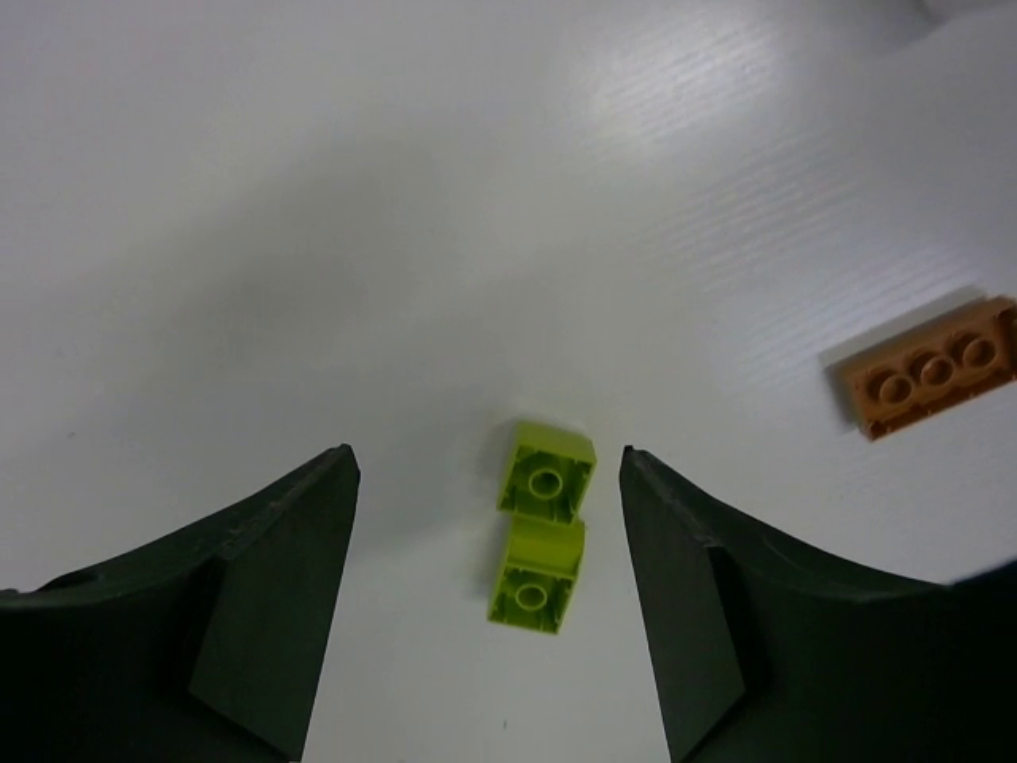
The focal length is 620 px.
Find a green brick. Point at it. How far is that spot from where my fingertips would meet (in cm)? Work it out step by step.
Where the fingertips would meet: at (486, 459), depth ≈ 14.9 cm
Green brick: at (542, 560), depth ≈ 25.5 cm
Forward = object depth - fingertip depth = 25.5 - 14.9 = 10.6 cm
Right of the fingertips ≈ 1.8 cm
Down from the fingertips ≈ 5.4 cm
Total distance = √(forward² + right² + down²) = √(10.6² + 1.8² + 5.4²) = 12.0 cm
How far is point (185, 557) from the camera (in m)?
0.082
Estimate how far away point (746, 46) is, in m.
0.206
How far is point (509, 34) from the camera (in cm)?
20.6
